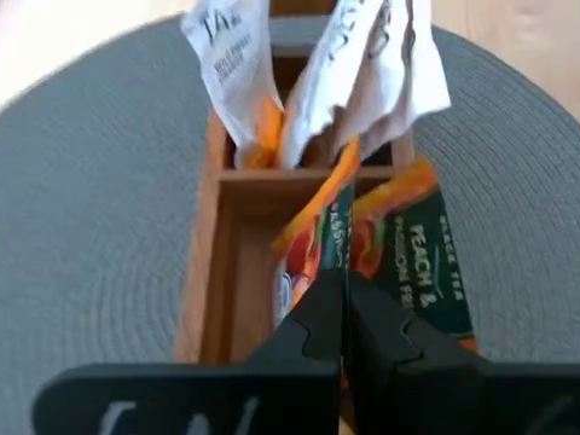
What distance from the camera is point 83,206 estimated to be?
0.203 m

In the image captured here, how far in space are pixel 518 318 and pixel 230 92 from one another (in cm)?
14.6

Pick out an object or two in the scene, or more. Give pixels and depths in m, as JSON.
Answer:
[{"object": "orange tea sachet", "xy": [406, 247], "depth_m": 0.113}]

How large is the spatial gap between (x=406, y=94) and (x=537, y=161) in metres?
0.114

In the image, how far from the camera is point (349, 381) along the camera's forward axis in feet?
0.286

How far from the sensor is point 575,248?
168mm

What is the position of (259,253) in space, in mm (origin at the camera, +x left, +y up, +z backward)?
(12, -14, -159)

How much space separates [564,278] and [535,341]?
0.105 ft

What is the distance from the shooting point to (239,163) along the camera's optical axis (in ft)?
0.477

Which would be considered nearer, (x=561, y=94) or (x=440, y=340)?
(x=440, y=340)

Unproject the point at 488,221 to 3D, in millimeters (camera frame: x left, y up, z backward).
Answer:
(-92, -2, -178)

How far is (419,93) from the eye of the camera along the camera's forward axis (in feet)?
0.368

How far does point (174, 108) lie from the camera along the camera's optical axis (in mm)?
225

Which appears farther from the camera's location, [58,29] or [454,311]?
[58,29]

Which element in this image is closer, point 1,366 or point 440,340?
point 440,340

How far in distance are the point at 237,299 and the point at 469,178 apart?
0.409 feet

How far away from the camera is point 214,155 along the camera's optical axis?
142 mm

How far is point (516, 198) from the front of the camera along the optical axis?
7.14 inches
